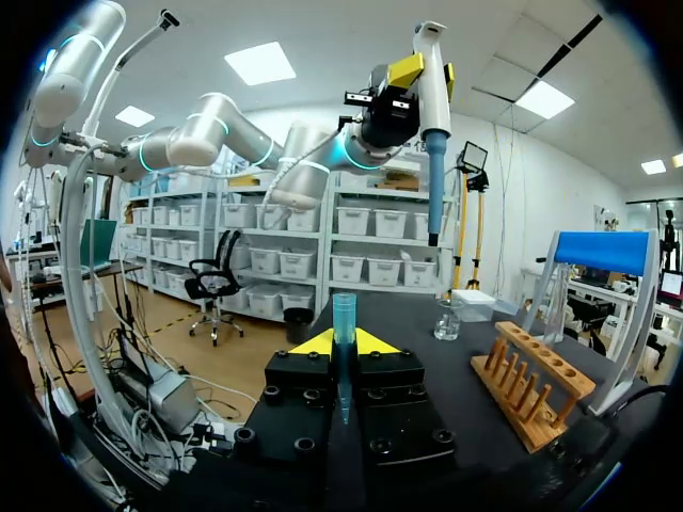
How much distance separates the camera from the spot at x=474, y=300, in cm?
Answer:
54.2
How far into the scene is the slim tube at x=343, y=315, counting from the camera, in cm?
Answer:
10.3
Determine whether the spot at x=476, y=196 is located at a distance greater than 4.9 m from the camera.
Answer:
no
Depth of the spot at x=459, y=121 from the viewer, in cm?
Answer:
223.4
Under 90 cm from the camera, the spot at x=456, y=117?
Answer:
no
